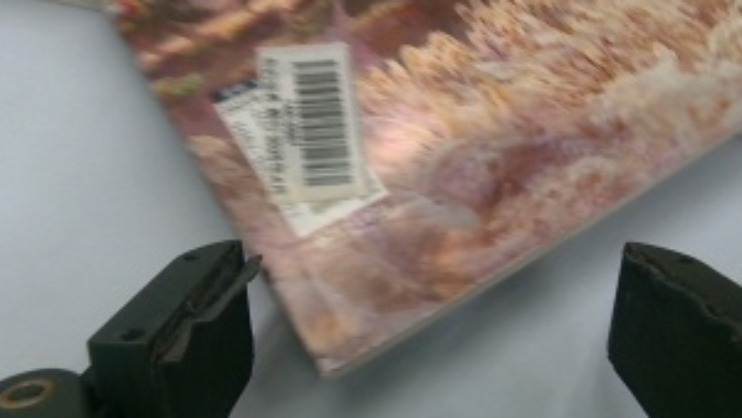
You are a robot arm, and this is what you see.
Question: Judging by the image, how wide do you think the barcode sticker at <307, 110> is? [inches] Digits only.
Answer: 0.8

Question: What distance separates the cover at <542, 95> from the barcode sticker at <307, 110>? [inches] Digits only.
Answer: 2.0

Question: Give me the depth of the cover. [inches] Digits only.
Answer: 4.6

